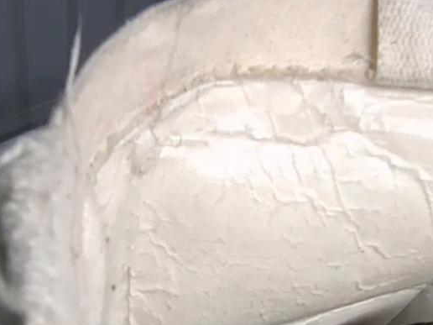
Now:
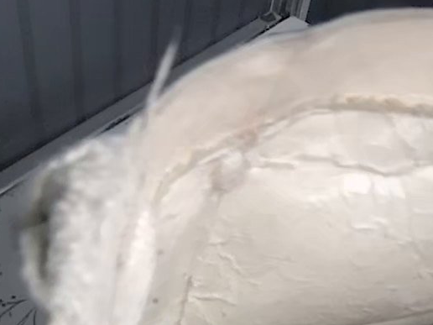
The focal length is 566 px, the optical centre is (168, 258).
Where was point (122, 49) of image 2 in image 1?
hidden
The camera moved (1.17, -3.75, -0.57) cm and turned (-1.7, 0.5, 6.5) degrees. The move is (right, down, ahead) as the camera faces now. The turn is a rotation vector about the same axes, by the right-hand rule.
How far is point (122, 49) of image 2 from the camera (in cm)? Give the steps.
Match in image 1: hidden, so can't triangulate
Depth by eye: about 60.4 cm
